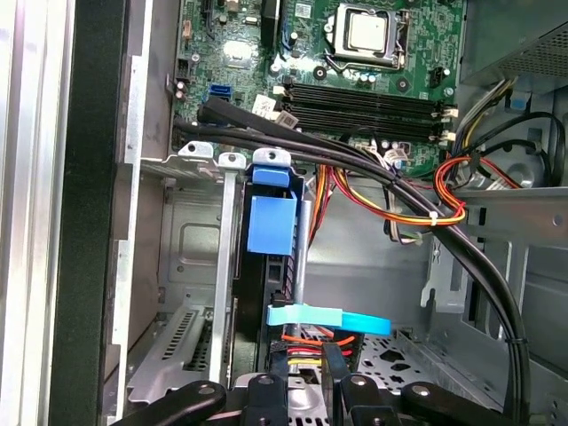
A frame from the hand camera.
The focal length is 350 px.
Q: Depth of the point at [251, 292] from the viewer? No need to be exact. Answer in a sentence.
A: Looking through the camera, the point at [251, 292] is about 17 centimetres away.
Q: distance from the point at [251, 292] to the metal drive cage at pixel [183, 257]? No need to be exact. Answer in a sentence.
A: The point at [251, 292] and the metal drive cage at pixel [183, 257] are 16 centimetres apart.
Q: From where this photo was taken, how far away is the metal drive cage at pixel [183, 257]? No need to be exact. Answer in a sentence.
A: The metal drive cage at pixel [183, 257] sits 31 centimetres from the camera.
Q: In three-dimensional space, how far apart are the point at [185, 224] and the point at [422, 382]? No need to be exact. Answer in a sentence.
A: The real-world distance between the point at [185, 224] and the point at [422, 382] is approximately 24 centimetres.
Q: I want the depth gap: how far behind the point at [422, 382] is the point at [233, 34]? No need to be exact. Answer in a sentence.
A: The camera's distance to the point at [233, 34] is greater than its distance to the point at [422, 382] by 18 centimetres.
